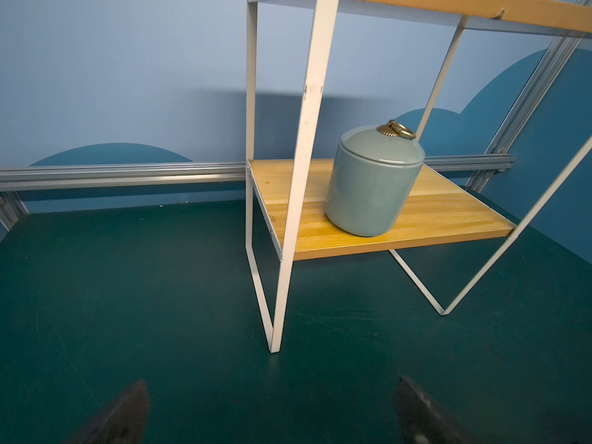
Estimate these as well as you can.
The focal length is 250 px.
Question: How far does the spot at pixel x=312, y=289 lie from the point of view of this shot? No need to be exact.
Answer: Around 40 cm.

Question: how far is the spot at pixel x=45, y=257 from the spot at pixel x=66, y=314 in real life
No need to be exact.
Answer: Roughly 13 cm in a straight line.

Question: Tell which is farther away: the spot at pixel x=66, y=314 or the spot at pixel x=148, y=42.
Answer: The spot at pixel x=148, y=42 is further away.

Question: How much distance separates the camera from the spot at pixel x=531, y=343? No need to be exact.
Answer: Close to 39 cm.

